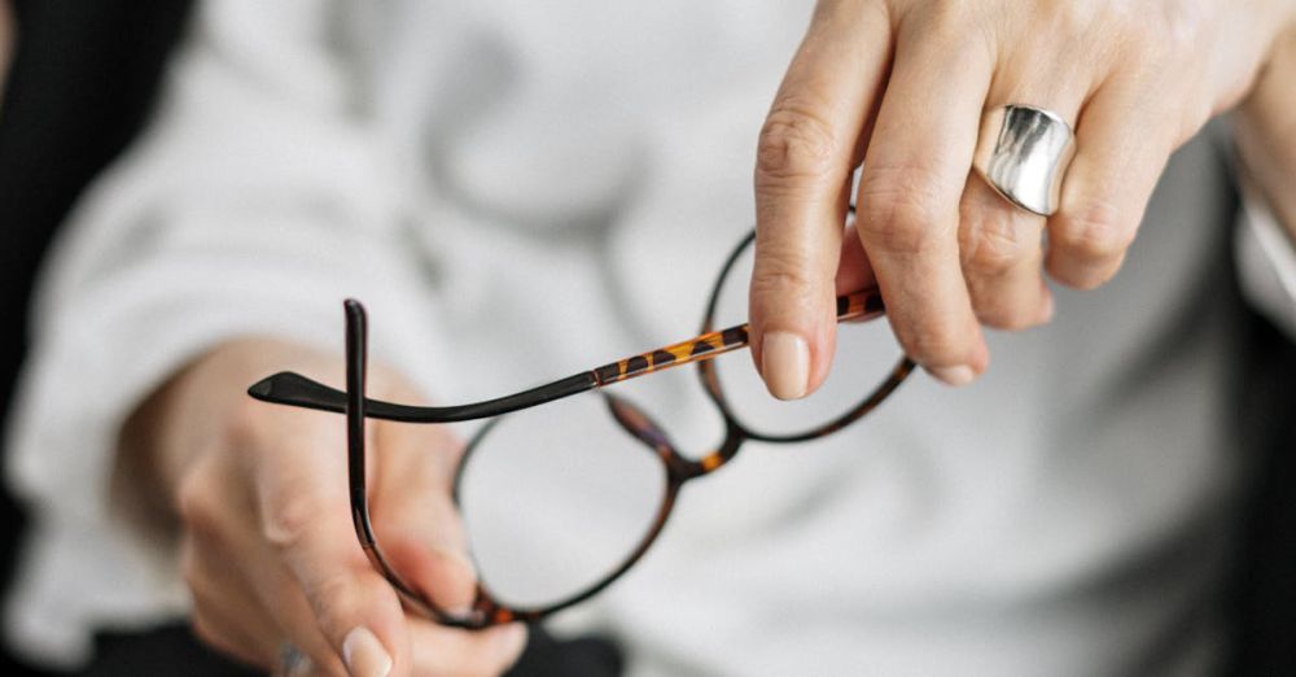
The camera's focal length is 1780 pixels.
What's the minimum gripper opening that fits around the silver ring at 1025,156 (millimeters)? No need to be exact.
21 mm
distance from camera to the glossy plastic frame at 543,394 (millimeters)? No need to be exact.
308 mm
